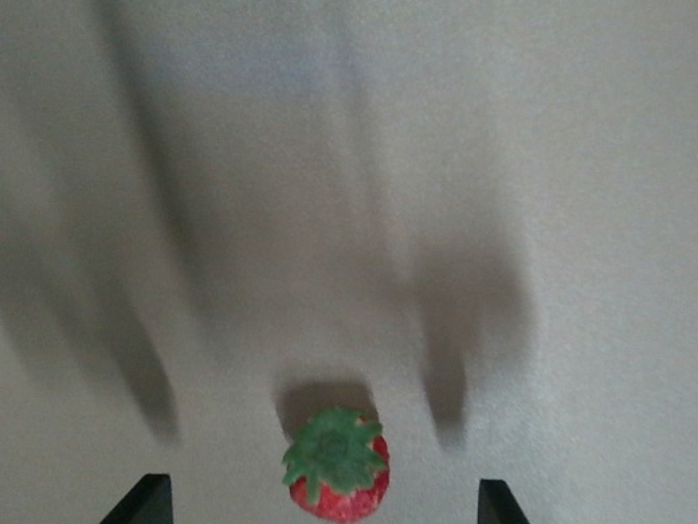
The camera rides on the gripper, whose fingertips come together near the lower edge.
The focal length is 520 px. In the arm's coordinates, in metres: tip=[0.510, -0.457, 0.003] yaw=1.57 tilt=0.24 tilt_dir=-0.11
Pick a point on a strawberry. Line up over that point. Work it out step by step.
Strawberry: at (337, 464)
Going straight down, the gripper lands at: (325, 507)
Gap right in the image ~ 0.005 m
Gap up in the image ~ 0.018 m
Image right, in the arm's axes = (cos(yaw), sin(yaw)) = (cos(1.57), sin(1.57)) = (0.001, 1.000)
Image up, in the arm's axes = (-sin(yaw), cos(yaw)) = (-1.000, 0.001)
Move = gap right * image right + gap up * image up = 0.005 * (0.001, 1.000) + 0.018 * (-1.000, 0.001) = (-0.018, 0.005) m
New position = tip + move = (0.510, -0.457) + (-0.018, 0.005) = (0.492, -0.452) m
Length of the move = sqrt((-0.018)**2 + 0.005**2) = 0.019 m
Lined up before moving (within 0.02 m)? 0.019 < 0.02, so yes
